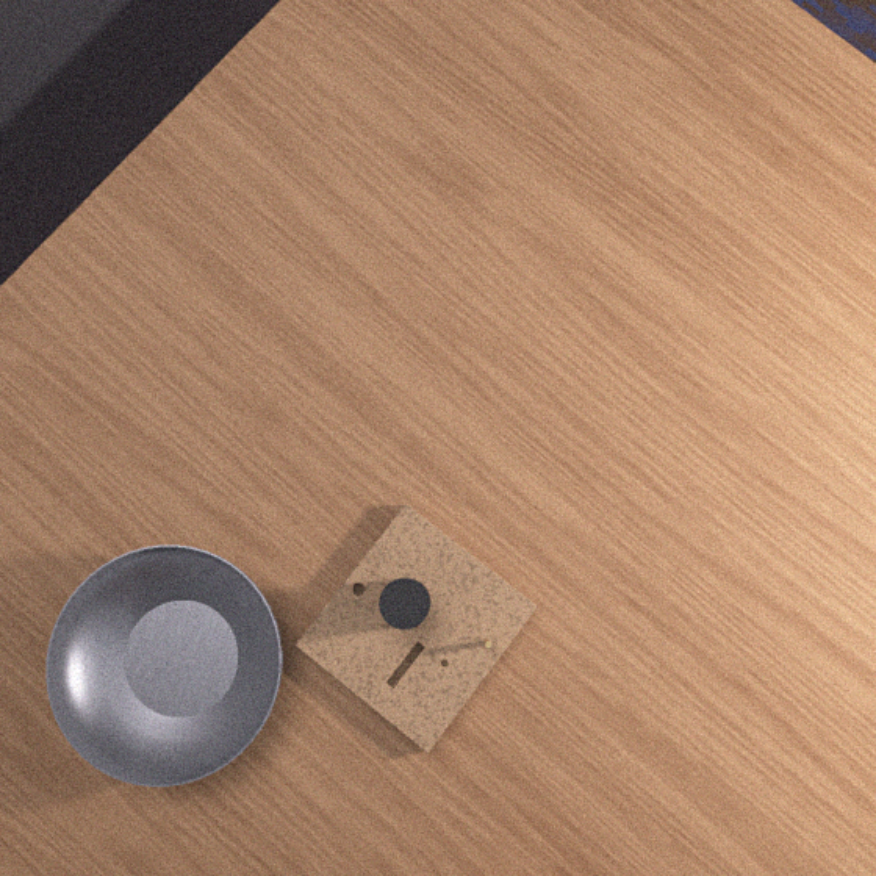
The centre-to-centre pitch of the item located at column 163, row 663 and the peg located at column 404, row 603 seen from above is 0.156 m.
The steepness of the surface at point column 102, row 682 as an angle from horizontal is 28°.
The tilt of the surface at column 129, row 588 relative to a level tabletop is 33°.
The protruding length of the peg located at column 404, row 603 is 0.044 m.
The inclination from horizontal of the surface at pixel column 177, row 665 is 0°.
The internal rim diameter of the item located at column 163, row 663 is 0.146 m.
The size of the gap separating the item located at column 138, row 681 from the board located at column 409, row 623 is 0.012 m.
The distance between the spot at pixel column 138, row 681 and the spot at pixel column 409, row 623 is 0.195 m.
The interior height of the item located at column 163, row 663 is 0.038 m.
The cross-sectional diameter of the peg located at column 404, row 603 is 0.031 m.
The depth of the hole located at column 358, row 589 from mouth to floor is 0.011 m.
